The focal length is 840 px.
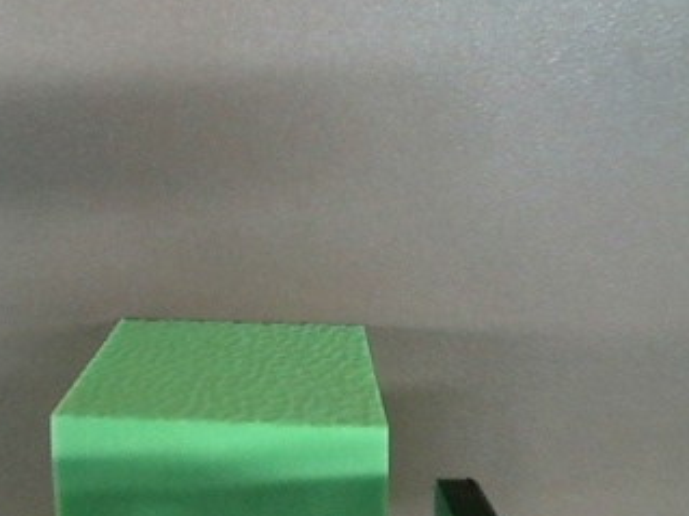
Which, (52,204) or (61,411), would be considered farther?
(52,204)

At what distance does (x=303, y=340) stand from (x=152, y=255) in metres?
0.04

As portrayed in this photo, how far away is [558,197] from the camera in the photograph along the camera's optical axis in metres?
0.20

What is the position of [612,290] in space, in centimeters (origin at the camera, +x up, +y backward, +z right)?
(-0.7, -20.9, 6.3)

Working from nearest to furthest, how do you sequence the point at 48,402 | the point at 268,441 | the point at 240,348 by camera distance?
the point at 268,441
the point at 240,348
the point at 48,402

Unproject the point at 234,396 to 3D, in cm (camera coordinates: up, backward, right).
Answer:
(-2.7, -16.3, -2.1)

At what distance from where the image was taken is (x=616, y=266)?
208 mm

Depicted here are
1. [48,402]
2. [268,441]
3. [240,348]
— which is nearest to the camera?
[268,441]

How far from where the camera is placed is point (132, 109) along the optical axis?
0.637ft

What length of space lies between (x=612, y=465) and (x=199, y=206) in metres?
0.12

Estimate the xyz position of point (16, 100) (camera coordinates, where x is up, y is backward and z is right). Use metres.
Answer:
(0.038, -0.193, -0.079)

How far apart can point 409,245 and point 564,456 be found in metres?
0.07

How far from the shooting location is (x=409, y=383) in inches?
8.40

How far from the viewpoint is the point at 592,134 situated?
200 mm

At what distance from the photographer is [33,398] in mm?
211

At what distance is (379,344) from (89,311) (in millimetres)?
72

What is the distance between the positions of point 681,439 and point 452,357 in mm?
60

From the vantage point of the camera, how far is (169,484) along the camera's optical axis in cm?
15.2

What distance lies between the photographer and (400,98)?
0.20m

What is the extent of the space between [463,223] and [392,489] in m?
0.07

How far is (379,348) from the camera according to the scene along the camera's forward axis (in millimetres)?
211

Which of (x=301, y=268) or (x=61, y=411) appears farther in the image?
(x=301, y=268)

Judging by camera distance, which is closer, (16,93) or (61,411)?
(61,411)
